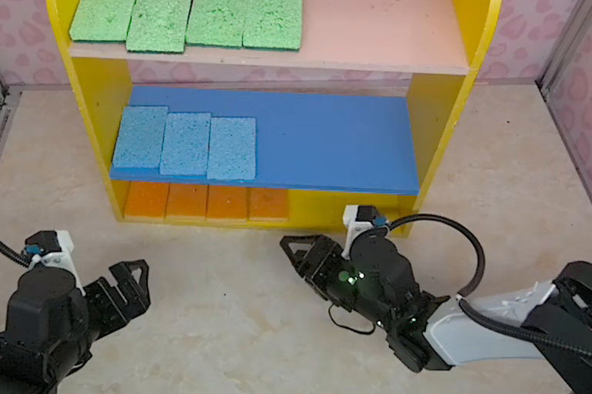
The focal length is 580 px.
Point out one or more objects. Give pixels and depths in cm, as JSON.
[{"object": "green sponge", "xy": [104, 13], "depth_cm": 71.8}, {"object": "green sponge", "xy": [218, 8], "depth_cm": 72.6}, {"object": "green sponge", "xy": [157, 25], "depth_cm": 70.8}, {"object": "yellow shelf with coloured boards", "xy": [148, 156], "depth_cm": 91.9}]
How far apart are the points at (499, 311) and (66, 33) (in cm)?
57.0
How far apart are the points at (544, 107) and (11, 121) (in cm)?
112.1
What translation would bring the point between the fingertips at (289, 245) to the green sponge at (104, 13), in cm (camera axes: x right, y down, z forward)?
-24.4, -32.3, -17.5
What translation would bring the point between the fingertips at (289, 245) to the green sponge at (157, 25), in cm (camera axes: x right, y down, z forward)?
-17.7, -30.6, -18.5
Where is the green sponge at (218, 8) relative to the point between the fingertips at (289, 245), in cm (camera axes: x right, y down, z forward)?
-10.3, -33.1, -16.7
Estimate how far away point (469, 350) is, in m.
0.627
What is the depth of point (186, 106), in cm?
98.7
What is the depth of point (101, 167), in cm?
89.5
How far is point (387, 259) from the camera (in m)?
0.697
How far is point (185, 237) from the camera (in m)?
1.002
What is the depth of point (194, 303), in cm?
92.7
